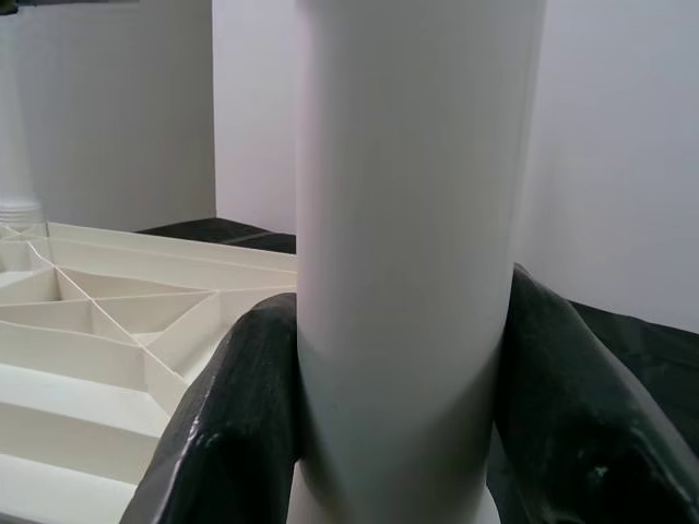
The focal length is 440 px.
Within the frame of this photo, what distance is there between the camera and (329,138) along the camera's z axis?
0.062 metres

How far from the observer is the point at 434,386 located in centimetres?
6.4

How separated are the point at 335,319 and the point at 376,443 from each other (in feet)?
0.066

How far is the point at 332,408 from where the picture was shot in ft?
0.221

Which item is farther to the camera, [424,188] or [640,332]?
[640,332]

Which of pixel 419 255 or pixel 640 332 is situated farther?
pixel 640 332

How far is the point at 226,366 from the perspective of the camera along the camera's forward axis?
0.062m

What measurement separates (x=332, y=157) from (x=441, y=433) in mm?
44

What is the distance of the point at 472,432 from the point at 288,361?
3.1 centimetres

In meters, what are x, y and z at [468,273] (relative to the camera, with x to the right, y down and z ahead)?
(0.016, 0.002, 0.062)

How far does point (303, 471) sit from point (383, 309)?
3.5cm

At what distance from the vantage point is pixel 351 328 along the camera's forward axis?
63 mm

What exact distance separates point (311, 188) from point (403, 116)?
17 millimetres

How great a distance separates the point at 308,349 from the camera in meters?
0.068

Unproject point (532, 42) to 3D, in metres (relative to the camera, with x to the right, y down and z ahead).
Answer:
(0.025, -0.030, 0.061)

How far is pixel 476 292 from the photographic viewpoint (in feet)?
0.206

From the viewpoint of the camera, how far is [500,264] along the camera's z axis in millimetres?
65

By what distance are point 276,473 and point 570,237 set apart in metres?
0.495

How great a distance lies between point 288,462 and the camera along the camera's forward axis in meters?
0.067

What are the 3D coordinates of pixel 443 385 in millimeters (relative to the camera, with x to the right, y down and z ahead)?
(14, 19, 64)
